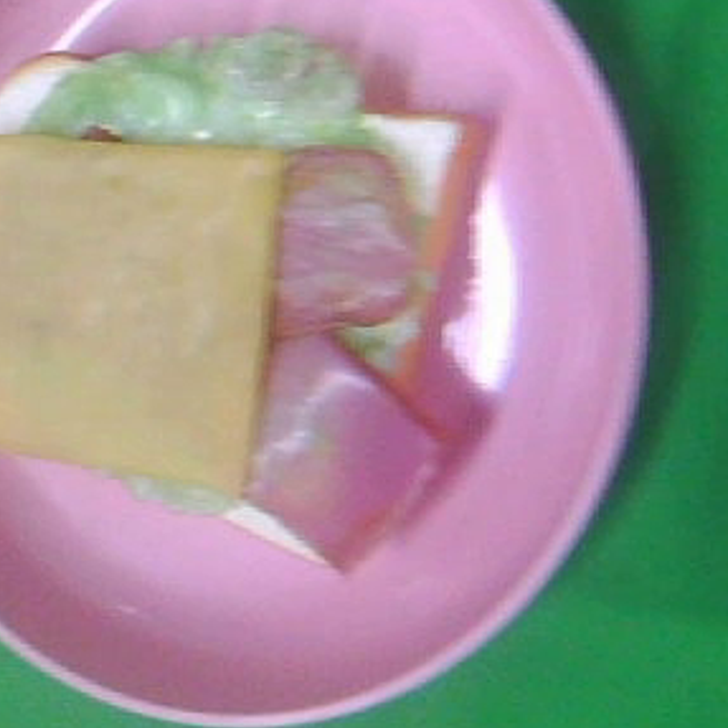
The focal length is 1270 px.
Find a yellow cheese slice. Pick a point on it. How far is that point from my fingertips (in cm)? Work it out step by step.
Where the fingertips would meet: pixel (325, 518), depth: about 12.0 cm
Yellow cheese slice: pixel (112, 260), depth: about 30.7 cm
Ahead = object depth - fingertip depth = 30.7 - 12.0 = 18.7 cm
Right of the fingertips: about -5.1 cm
Down from the fingertips: about -1.4 cm
Distance = sqrt(ahead^2 + right^2 + down^2) = sqrt(18.7^2 + (-5.1)^2 + (-1.4)^2) = 19.4 cm
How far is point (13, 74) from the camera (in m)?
0.329
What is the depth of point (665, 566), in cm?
29.4
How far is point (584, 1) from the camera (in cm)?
30.2
